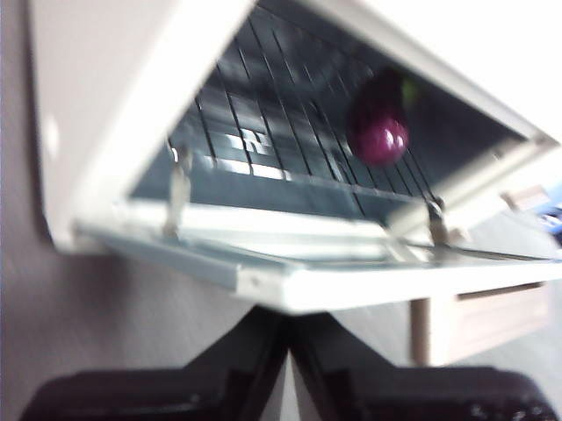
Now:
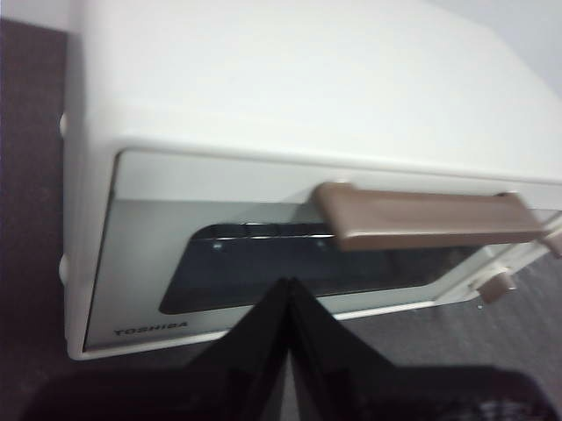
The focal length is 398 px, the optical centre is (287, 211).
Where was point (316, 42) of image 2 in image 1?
out of view
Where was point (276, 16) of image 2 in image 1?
out of view
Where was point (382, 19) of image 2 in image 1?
out of view
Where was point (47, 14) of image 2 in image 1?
out of view
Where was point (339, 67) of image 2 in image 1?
out of view
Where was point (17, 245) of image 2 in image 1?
out of view
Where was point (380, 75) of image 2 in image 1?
out of view
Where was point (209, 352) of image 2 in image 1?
on the gripper
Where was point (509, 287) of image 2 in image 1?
[460, 235]
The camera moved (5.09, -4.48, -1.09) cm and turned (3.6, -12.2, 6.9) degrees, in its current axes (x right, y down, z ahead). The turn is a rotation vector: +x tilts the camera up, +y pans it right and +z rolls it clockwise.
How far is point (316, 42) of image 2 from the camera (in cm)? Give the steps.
Same point in image 1: out of view, so can't triangulate
Estimated depth ≈ 20.6 cm
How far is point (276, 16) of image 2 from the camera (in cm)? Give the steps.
Same point in image 1: out of view, so can't triangulate
Estimated depth ≈ 20.7 cm
